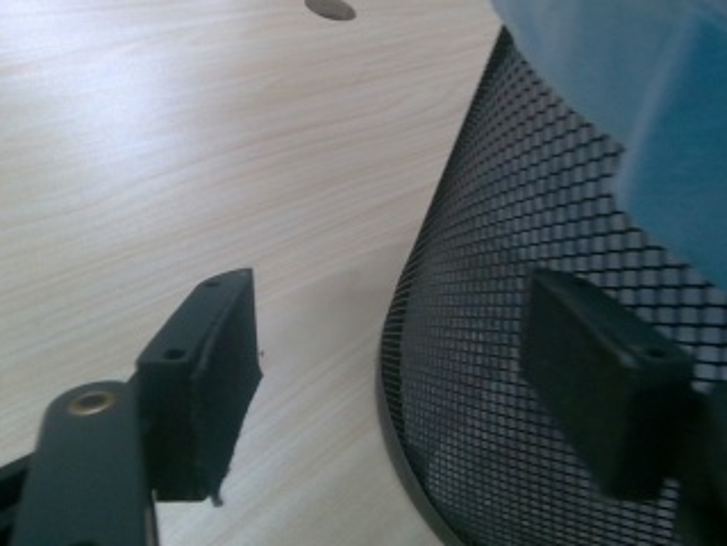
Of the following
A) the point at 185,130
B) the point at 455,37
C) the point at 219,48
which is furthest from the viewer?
the point at 455,37

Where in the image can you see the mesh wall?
(498, 262)

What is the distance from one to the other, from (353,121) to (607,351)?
1.012 ft

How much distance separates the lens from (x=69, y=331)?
0.204 meters

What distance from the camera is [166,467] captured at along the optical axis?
7.2 cm

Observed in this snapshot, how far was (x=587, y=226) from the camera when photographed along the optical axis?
0.326 feet

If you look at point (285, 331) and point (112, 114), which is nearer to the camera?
point (285, 331)

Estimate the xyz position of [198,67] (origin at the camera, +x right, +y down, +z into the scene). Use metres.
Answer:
(-0.118, -0.146, 0.346)

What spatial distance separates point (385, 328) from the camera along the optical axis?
22.7 centimetres

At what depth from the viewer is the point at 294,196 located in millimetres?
292

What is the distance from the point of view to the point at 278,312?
9.47 inches

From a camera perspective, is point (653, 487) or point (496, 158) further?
point (496, 158)

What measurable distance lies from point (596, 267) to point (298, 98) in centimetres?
29.9

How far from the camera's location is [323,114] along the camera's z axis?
35.0 cm

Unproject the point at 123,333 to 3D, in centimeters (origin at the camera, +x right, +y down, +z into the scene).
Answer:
(-10.5, 2.6, 21.1)

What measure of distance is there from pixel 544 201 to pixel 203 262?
18.1cm

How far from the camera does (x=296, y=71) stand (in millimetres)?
375
